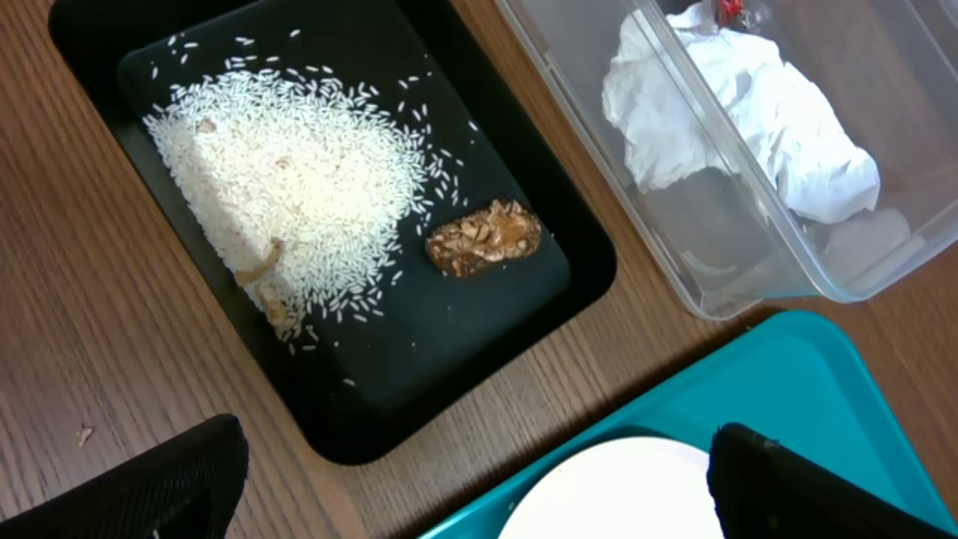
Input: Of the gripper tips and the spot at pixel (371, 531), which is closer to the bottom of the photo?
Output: The spot at pixel (371, 531) is nearer the bottom of the photo than the gripper tips.
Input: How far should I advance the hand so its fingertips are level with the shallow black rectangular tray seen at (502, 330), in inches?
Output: About 6.7 in.
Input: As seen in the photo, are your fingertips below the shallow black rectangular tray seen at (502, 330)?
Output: Yes.
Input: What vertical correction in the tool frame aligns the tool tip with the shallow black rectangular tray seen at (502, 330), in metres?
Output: You'd move 0.084 m down.
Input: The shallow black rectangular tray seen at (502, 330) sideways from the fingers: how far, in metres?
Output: Looks like 0.013 m right.
